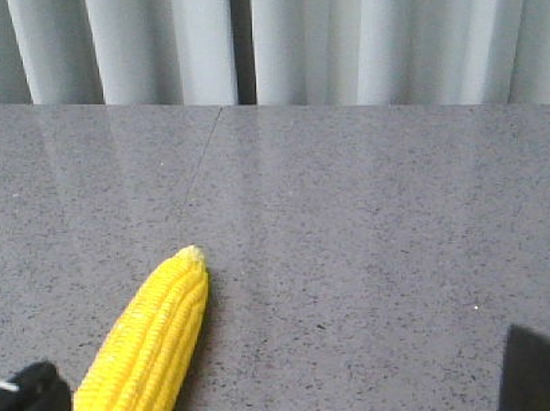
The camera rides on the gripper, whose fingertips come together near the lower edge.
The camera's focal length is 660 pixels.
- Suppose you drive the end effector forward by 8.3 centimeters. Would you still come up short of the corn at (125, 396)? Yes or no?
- Yes
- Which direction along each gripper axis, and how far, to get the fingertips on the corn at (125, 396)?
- Left 8.1 centimeters, down 12.8 centimeters and forward 18.4 centimeters
